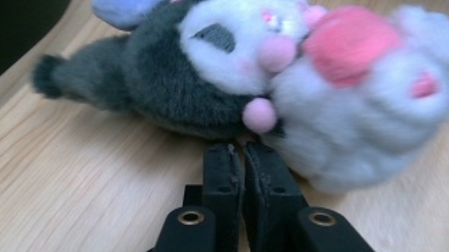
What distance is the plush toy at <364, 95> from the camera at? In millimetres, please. Looks like 84 mm.
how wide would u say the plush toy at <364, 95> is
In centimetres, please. I'd put it at 4.4 cm.
